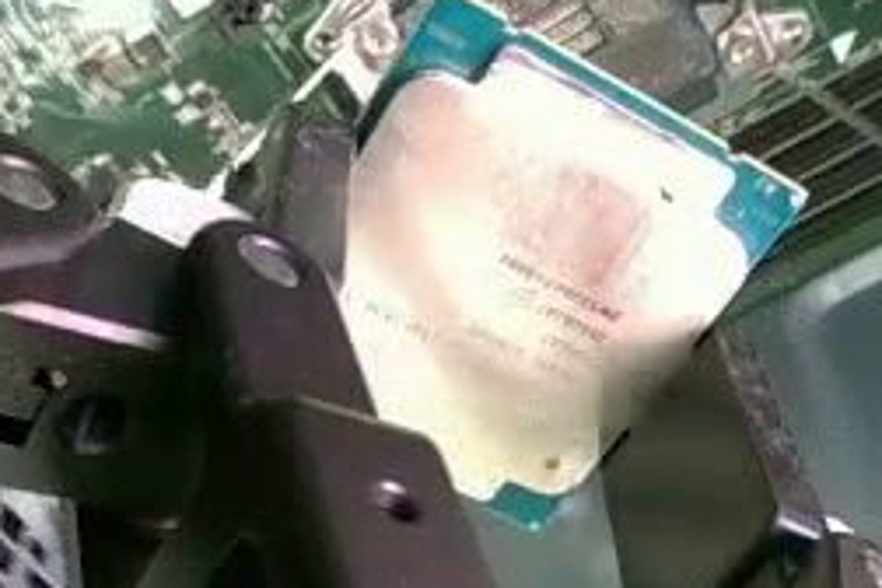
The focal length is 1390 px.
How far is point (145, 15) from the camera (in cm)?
32.4
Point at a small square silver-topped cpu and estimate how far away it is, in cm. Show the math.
Position in the image: (558, 260)
Edge pixels: (349, 169), (673, 363)
Span in the image = sqrt((673 - 349)^2 + (363 - 169)^2) = 378 px
Actual span: about 4.3 cm
Distance = focal length * actual span / span in the image = 1390 * 4.3 / 378 = 15.8 cm
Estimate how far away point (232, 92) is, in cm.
33.4
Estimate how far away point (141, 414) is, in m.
0.11
